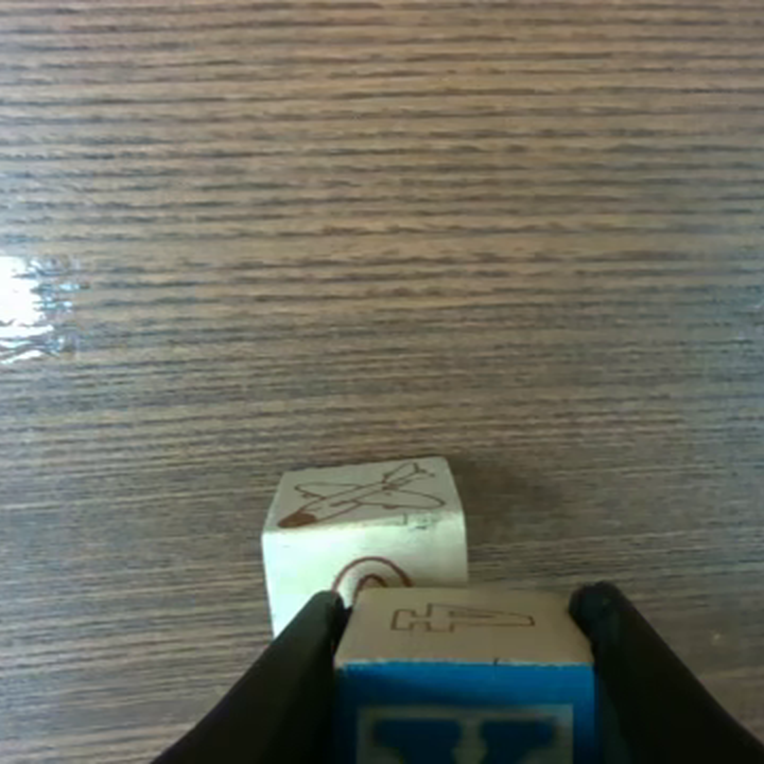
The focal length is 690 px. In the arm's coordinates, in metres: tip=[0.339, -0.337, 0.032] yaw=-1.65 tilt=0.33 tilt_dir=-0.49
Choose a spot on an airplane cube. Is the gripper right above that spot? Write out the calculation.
Airplane cube: pixel (366, 529)
Spot straight below the gripper: (461, 627)
Gap right in the picture: about -0.013 m
Gap up in the picture: about 0.011 m
Picture right, in the arm's axes = (cos(yaw), sin(yaw)) = (cos(-1.65), sin(-1.65)) = (-0.079, -0.997)
Picture up, in the arm's axes = (-sin(yaw), cos(yaw)) = (0.997, -0.079)
Move = gap right * picture right + gap up * picture up = -0.013 * (-0.079, -0.997) + 0.011 * (0.997, -0.079) = (0.012, 0.012) m
Target = tip + move = (0.339, -0.337) + (0.012, 0.012) = (0.351, -0.325) m
Distance to move = sqrt(0.012^2 + 0.012^2) = 0.017 m
Lined up (within 0.02 m)? 0.017 < 0.02, so yes
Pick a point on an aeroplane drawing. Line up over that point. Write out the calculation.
Aeroplane drawing: pixel (336, 497)
Spot straight below the gripper: (461, 627)
Gap right in the picture: about -0.018 m
Gap up in the picture: about 0.012 m
Picture right, in the arm's axes = (cos(yaw), sin(yaw)) = (cos(-1.65), sin(-1.65)) = (-0.079, -0.997)
Picture up, in the arm's axes = (-sin(yaw), cos(yaw)) = (0.997, -0.079)
Move = gap right * picture right + gap up * picture up = -0.018 * (-0.079, -0.997) + 0.012 * (0.997, -0.079) = (0.013, 0.017) m
Target = tip + move = (0.339, -0.337) + (0.013, 0.017) = (0.352, -0.320) m
Distance to move = sqrt(0.013^2 + 0.017^2) = 0.021 m
Already lined up (within 0.02 m)? 0.021 >= 0.02, so no
